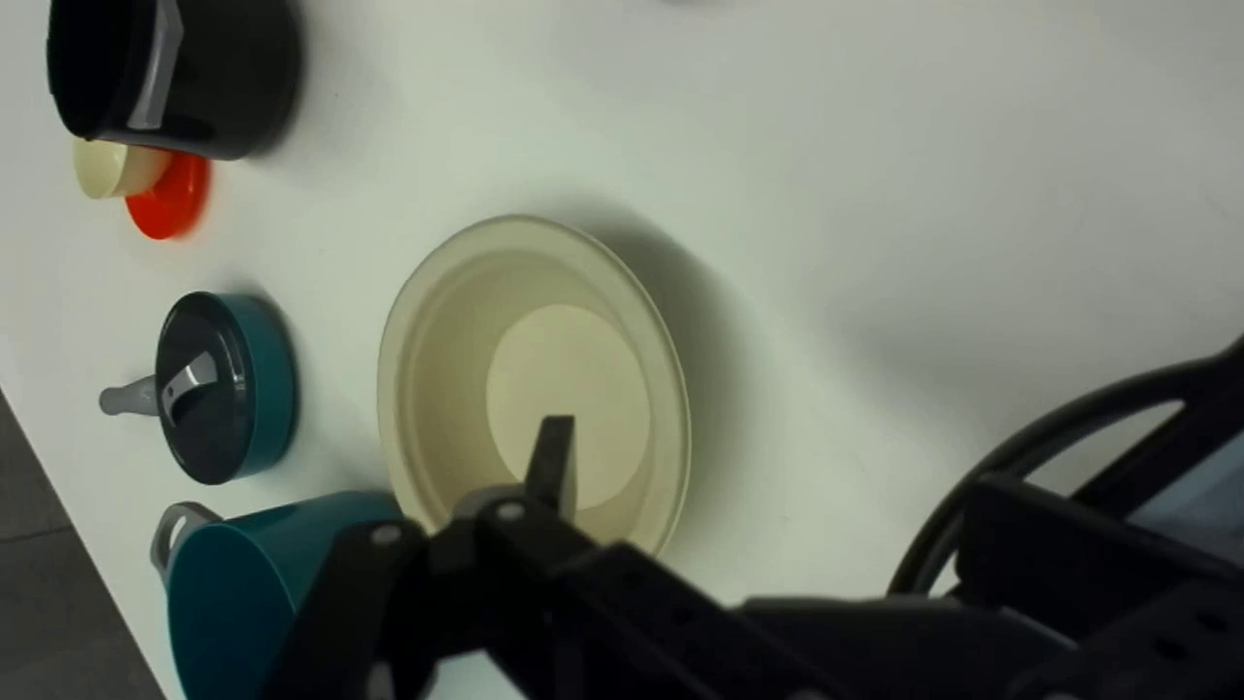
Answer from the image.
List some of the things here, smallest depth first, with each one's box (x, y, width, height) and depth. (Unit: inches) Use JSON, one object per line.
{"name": "beige bowl", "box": [378, 216, 313, 337], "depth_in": 12.7}
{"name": "black pot", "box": [47, 0, 253, 159], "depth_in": 14.0}
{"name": "teal pot", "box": [151, 492, 250, 208], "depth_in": 14.6}
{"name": "beige bowl", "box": [73, 139, 98, 60], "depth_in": 17.9}

